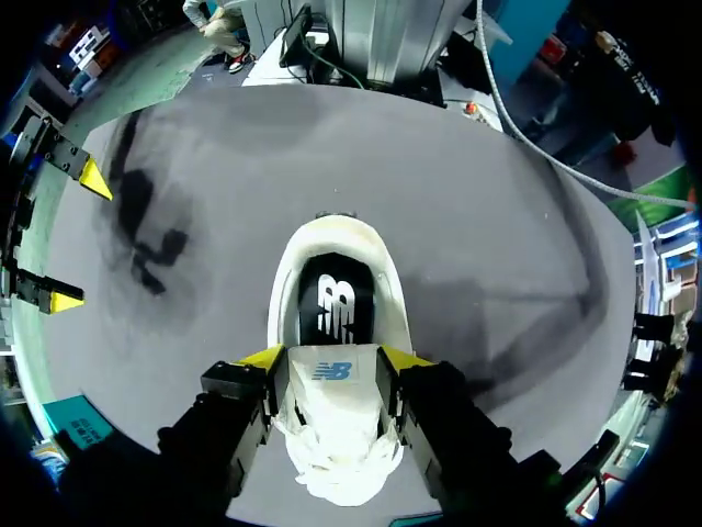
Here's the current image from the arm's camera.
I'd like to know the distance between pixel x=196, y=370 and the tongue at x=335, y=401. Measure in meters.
About 0.188 m apart.
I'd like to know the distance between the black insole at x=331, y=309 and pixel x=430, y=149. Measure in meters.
About 0.222 m apart.
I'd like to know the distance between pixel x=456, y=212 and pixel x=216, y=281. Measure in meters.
About 0.276 m apart.
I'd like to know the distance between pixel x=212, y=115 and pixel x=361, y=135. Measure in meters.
About 0.224 m apart.
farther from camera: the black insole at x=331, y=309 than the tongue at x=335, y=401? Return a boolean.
True
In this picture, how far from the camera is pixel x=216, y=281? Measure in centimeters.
Looks like 22.2 cm.
